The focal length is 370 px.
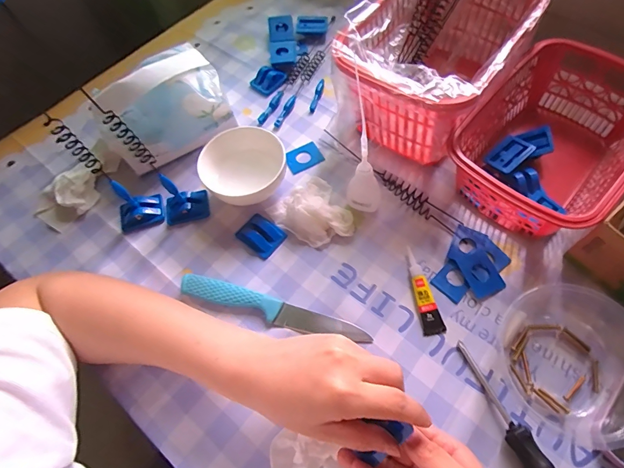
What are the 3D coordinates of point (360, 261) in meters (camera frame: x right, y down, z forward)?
(0.050, 0.027, 0.365)

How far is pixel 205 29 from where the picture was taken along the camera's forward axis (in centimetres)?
55.8

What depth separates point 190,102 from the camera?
1.361ft

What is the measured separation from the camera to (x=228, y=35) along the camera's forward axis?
1.823 ft

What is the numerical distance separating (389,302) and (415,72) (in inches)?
8.56

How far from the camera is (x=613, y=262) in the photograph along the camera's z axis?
11.19 inches

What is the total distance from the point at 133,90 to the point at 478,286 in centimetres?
39.0

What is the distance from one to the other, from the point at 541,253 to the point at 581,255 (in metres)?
0.036

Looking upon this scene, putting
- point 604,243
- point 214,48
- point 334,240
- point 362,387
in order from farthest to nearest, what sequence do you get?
1. point 214,48
2. point 334,240
3. point 604,243
4. point 362,387

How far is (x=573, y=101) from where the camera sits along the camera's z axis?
39.5cm

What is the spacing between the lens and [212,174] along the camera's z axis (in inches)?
15.74

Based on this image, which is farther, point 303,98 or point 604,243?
point 303,98

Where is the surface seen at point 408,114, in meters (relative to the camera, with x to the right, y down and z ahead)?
(0.093, -0.114, 0.343)

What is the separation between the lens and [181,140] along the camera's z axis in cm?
43.4

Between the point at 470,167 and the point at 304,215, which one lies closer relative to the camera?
the point at 470,167

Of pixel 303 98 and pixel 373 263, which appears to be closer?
pixel 373 263

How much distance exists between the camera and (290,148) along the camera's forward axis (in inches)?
17.49

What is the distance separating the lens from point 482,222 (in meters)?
0.369

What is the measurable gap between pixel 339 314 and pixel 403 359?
7.0 centimetres

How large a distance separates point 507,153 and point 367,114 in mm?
159

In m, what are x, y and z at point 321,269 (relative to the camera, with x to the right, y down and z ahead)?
(0.011, 0.036, 0.365)

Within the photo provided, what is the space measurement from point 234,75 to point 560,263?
46.4 cm

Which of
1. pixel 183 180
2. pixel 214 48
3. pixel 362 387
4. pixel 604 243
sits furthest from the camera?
pixel 214 48
